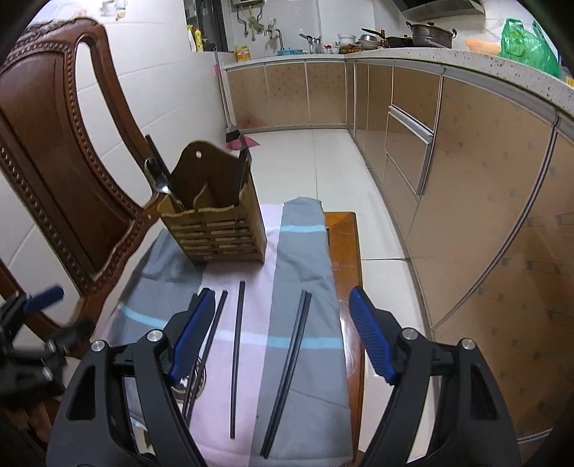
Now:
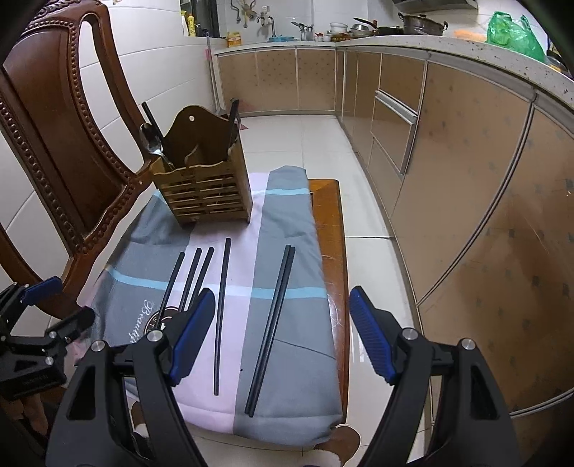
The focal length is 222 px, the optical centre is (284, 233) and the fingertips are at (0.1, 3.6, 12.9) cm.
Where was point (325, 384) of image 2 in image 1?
[338, 431]
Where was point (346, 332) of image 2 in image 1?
[360, 380]
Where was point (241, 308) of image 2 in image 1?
[257, 357]
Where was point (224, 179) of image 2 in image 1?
[236, 223]
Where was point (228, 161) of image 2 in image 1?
[239, 206]
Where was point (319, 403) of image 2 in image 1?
[331, 448]
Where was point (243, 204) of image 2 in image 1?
[256, 247]
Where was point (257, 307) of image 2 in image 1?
[273, 356]
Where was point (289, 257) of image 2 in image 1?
[305, 304]
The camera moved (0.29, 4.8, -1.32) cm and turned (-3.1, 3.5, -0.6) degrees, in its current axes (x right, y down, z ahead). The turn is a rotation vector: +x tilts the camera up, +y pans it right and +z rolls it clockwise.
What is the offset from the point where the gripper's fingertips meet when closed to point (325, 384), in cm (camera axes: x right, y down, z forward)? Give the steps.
Same point in image 1: (338, 431)
Lens distortion: too large to triangulate
Estimated depth: about 19.0 cm
Right of the camera: about 4.4 cm
Down from the camera: about 15.8 cm
From the fingertips = (right, down, depth) - fingertips = (4.4, 15.8, 19.0) - (0.1, 3.6, 12.9) = (4.3, 12.2, 6.1) cm
Between the fingers? no
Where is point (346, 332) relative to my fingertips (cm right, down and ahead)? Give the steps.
Same point in image 1: (360, 380)
Lens distortion: too large to triangulate
Estimated depth: about 24.3 cm
Right of the camera: about 7.5 cm
Down from the camera: about 12.0 cm
From the fingertips = (right, down, depth) - fingertips = (7.5, 12.0, 24.3) - (0.1, 3.6, 12.9) = (7.4, 8.4, 11.4) cm
Between the fingers? no
